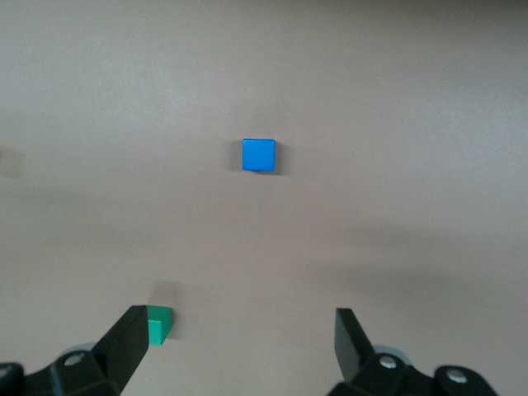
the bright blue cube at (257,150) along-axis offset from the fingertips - 0.350 meters.
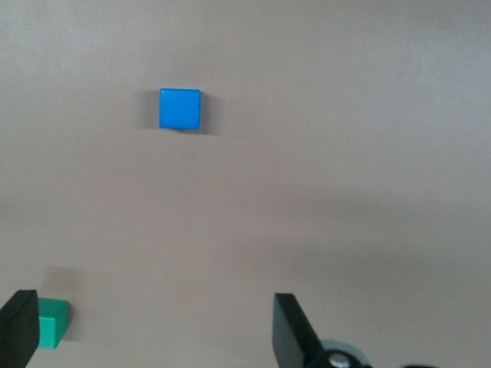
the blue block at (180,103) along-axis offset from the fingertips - 0.348 meters.
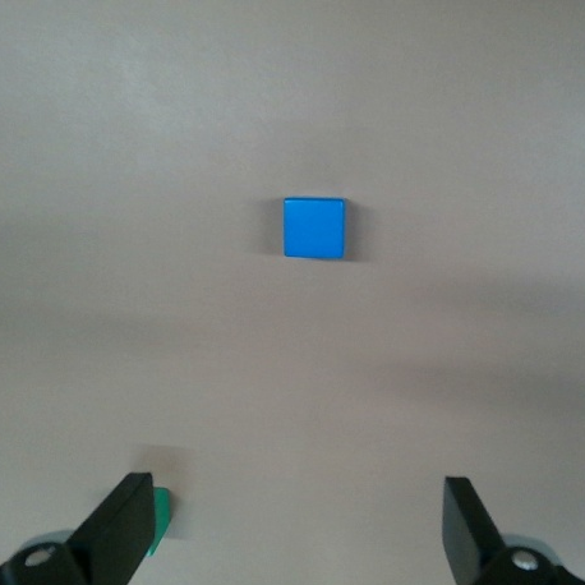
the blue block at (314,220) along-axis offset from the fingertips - 0.259 meters.
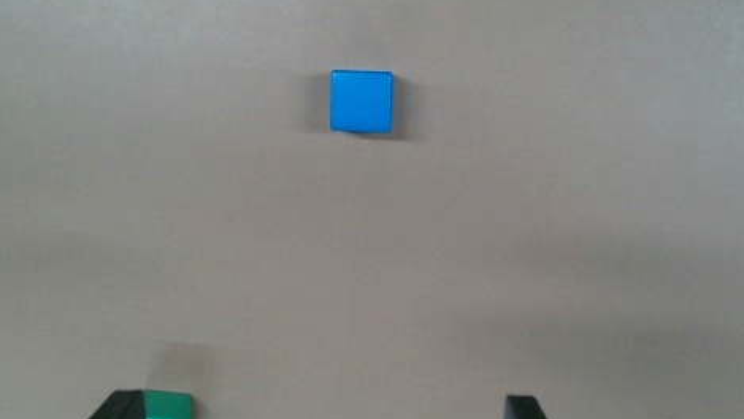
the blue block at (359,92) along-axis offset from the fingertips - 0.350 meters.
